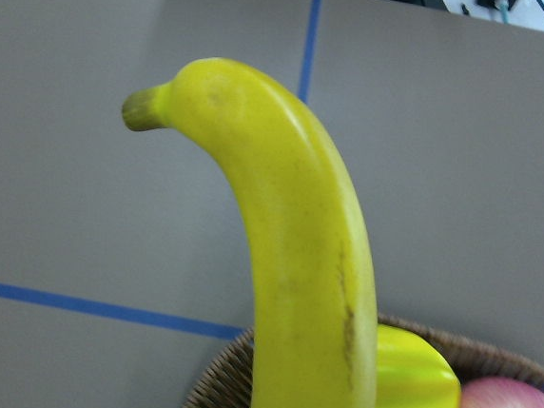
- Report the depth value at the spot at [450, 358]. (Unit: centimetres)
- 30.7 cm
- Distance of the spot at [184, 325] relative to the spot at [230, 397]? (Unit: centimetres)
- 7.3 cm
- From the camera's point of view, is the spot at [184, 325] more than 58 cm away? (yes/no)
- no
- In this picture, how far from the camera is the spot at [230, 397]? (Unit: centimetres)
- 28.8 cm
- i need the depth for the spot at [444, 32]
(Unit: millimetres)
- 508 mm
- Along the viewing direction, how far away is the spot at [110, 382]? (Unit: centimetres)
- 31.8 cm
